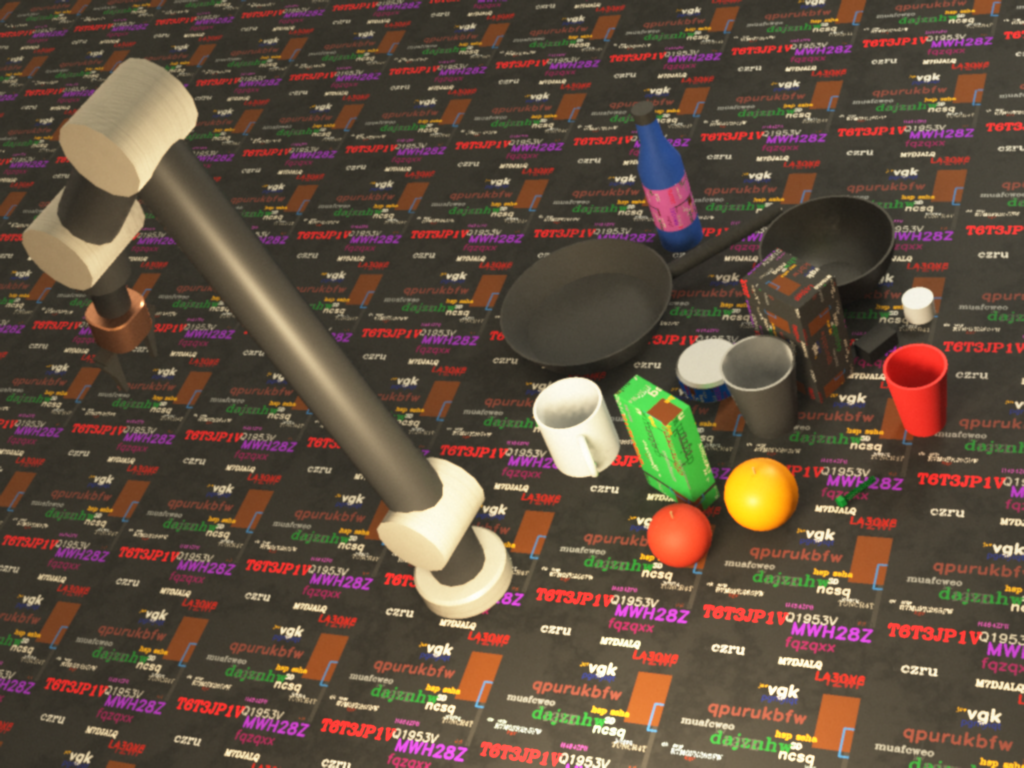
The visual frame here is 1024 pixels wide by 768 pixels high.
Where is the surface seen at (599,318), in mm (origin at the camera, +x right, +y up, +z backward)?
(119, 89, -2113)

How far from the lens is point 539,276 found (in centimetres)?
216.9

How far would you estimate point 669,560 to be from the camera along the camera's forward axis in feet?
5.78

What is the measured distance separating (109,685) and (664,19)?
1379 millimetres

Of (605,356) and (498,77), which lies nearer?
(605,356)

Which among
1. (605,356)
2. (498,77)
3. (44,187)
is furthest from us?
(44,187)

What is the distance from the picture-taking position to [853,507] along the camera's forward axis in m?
1.78

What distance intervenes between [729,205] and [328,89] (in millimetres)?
864

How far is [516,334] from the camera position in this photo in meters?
2.11

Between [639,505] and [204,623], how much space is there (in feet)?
1.87

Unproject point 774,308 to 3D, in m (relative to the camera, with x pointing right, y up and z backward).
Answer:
(0.309, 0.089, -1.825)

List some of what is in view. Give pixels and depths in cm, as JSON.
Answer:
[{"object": "can", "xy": [703, 371], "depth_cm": 194.4}, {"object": "cap", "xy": [918, 305], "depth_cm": 191.9}]

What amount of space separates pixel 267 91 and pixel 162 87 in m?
1.37

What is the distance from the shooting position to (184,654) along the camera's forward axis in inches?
76.21

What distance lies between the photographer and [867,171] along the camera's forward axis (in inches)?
84.82

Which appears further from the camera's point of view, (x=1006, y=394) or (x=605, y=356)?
(x=605, y=356)

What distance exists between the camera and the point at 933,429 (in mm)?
1804

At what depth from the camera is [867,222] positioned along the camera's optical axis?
6.636ft
